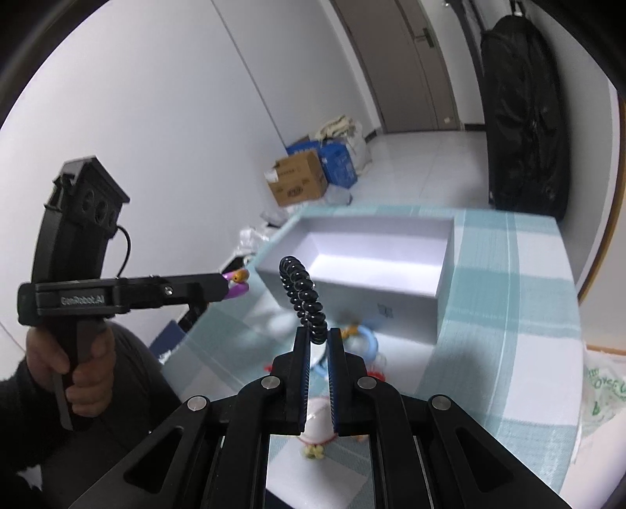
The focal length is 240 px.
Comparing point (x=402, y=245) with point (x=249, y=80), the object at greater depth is point (x=249, y=80).
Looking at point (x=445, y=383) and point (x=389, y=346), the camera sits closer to point (x=445, y=383).
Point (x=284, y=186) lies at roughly 1172 mm from the camera.
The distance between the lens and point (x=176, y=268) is 944 mm.
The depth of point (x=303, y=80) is 1310 mm.
